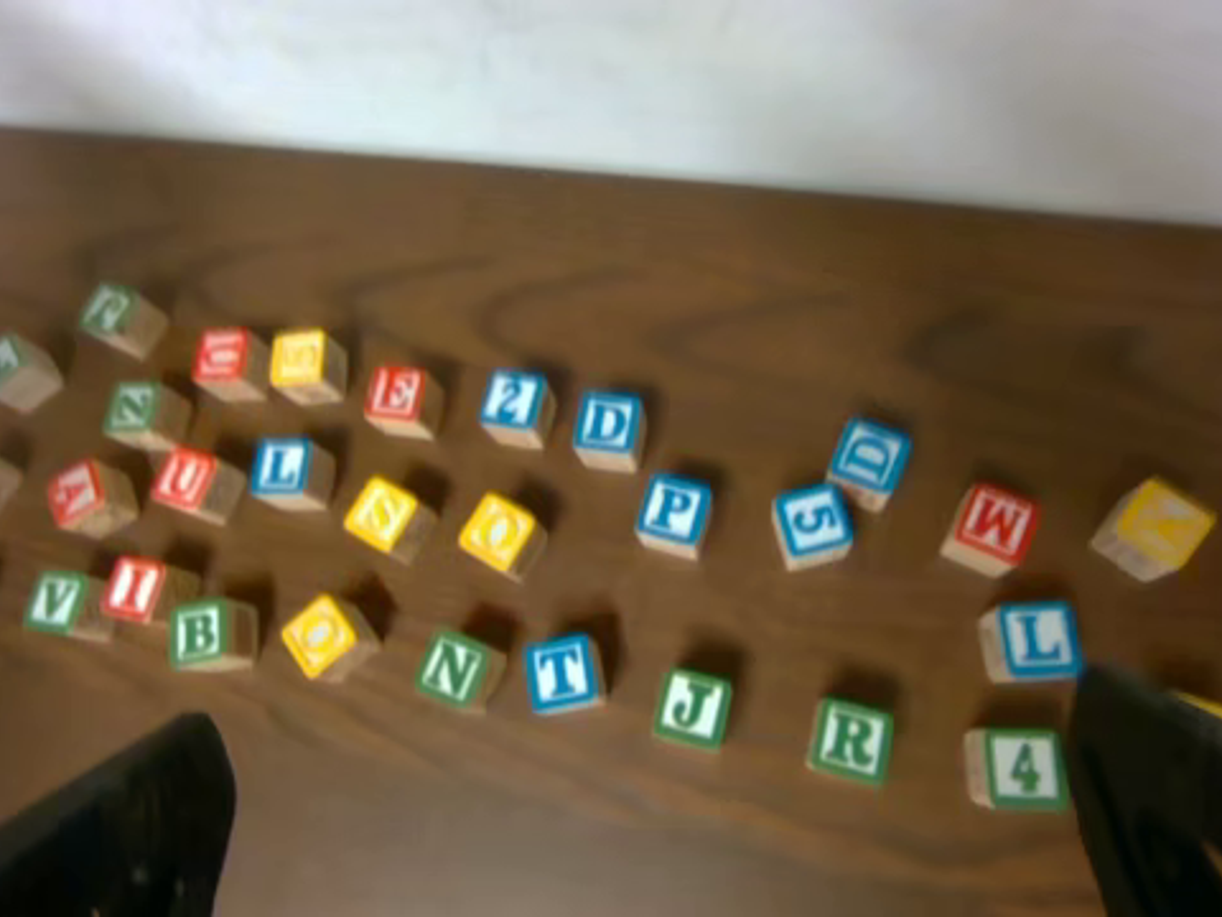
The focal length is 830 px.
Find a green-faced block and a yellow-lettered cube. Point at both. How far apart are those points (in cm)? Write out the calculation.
Green-faced block: pixel (693, 709), depth ≈ 36.3 cm
Yellow-lettered cube: pixel (502, 536), depth ≈ 40.3 cm
Gap in the image plane ≈ 11.5 cm
Depth gap = 40.3 - 36.3 = 4.0 cm
Total distance = sqrt(gap in the image plane^2 + depth gap^2) = sqrt(11.5^2 + 4.0^2) = 12.2 cm
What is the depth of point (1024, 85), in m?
0.376
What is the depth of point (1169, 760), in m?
0.076
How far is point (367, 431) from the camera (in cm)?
46.7
